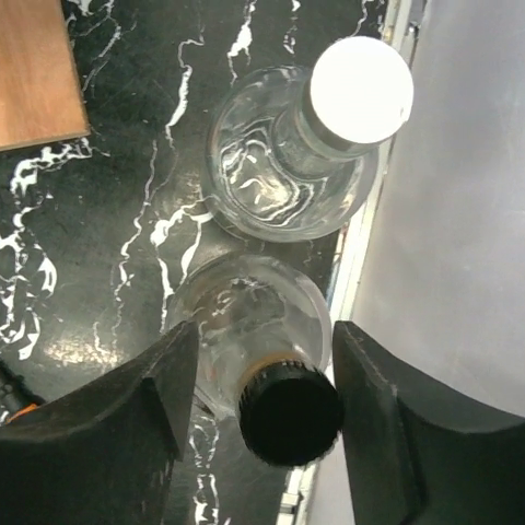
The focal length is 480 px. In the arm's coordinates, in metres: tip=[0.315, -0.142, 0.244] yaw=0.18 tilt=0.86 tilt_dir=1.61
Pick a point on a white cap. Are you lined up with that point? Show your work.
White cap: at (359, 77)
Spot straight below the gripper: (217, 284)
Offset right in the picture ~ 0.028 m
Offset up in the picture ~ 0.077 m
Picture right, in the arm's axes = (cos(yaw), sin(yaw)) = (cos(0.18), sin(0.18)) = (0.984, 0.179)
Picture up, in the arm's axes = (-sin(yaw), cos(yaw)) = (-0.179, 0.984)
Move = offset right * picture right + offset up * picture up = 0.028 * (0.984, 0.179) + 0.077 * (-0.179, 0.984) = (0.014, 0.081) m
Goal = tip + move = (0.315, -0.142) + (0.014, 0.081) = (0.329, -0.061) m
Length of the move = sqrt(0.014**2 + 0.081**2) = 0.082 m
Lined up (within 0.02 m)? 0.082 >= 0.02, so no
